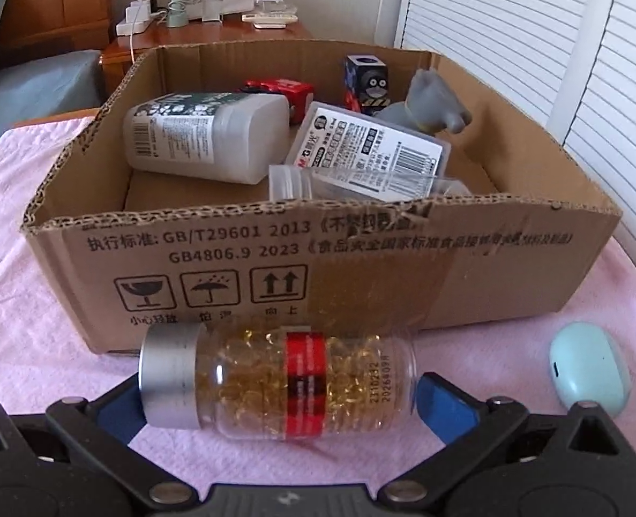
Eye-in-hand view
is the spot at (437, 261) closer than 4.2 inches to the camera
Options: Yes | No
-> No
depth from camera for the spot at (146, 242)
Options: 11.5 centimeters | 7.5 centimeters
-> 11.5 centimeters
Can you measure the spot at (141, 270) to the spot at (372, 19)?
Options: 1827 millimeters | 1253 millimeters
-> 1253 millimeters
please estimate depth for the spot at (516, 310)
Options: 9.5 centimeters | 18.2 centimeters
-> 18.2 centimeters
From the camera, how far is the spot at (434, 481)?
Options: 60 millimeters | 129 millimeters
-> 60 millimeters
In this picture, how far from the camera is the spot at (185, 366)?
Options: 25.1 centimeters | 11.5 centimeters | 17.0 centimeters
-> 11.5 centimeters
